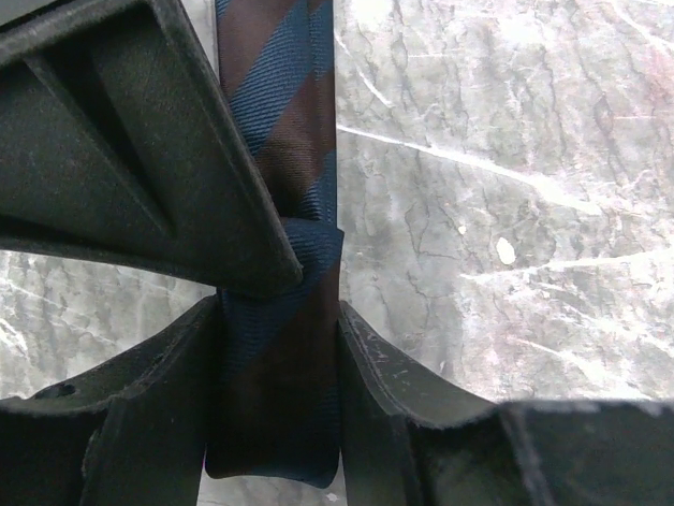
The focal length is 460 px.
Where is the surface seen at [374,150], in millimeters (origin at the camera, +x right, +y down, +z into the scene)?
(12, -35, 163)

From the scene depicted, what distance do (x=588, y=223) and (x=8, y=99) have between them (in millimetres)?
163

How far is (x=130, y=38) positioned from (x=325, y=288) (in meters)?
0.081

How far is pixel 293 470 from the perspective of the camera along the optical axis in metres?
0.129

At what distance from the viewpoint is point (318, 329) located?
0.431 ft

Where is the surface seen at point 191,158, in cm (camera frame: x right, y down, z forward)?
(-3.0, -1.9, 9.3)

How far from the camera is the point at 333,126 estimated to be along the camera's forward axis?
0.534 ft

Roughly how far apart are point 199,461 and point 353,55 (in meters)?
0.141

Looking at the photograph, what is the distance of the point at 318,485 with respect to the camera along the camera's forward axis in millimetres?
137

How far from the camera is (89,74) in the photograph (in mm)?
78

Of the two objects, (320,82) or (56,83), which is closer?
(56,83)

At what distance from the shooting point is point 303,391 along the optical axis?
12.8 centimetres

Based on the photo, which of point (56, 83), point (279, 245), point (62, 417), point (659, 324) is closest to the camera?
point (62, 417)

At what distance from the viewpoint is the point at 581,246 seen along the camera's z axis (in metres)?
0.157

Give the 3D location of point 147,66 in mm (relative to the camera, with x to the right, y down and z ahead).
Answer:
(-34, -33, 80)

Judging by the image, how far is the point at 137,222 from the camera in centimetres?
9.7

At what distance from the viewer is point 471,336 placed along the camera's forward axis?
0.153 m

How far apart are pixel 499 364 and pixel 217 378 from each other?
89mm

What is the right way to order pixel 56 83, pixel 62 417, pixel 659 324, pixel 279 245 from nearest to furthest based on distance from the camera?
1. pixel 62 417
2. pixel 56 83
3. pixel 279 245
4. pixel 659 324

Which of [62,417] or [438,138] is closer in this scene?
[62,417]

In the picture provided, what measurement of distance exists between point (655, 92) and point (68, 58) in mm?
178

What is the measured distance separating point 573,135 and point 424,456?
0.482 ft

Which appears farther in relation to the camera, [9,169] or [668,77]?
[668,77]
